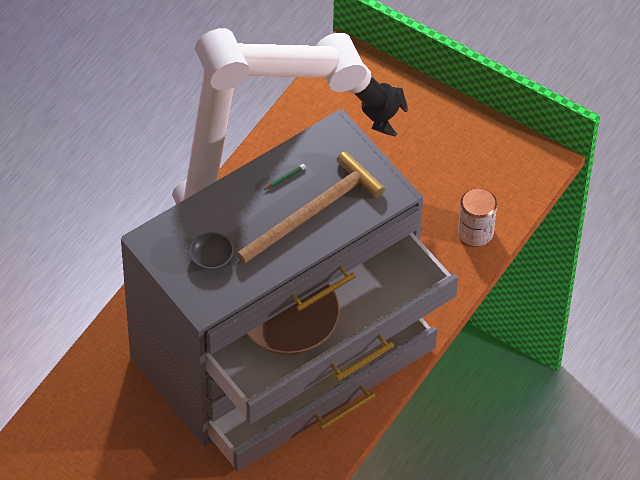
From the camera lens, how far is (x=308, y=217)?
5.327m

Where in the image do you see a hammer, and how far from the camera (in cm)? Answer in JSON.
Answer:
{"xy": [316, 205], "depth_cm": 533.1}

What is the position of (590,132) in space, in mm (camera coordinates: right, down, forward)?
(561, -223, 5878)

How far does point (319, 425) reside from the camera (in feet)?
18.099

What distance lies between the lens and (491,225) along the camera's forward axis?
577.3 cm

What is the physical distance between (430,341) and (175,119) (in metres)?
1.614

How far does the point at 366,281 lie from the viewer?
5.457m

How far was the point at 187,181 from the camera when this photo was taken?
562.8 cm

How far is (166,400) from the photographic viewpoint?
5.597 meters

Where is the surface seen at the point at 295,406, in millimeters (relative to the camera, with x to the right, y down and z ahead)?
(-48, 328, 5581)

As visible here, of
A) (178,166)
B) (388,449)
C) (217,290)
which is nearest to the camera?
(217,290)

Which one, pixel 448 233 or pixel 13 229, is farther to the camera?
pixel 13 229

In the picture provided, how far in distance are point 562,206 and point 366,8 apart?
1.997 ft

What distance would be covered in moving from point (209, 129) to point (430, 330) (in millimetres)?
601

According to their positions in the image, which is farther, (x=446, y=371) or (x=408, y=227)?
(x=446, y=371)

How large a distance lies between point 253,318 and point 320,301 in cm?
18.6

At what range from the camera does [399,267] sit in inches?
215.59

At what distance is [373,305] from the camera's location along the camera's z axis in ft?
17.801
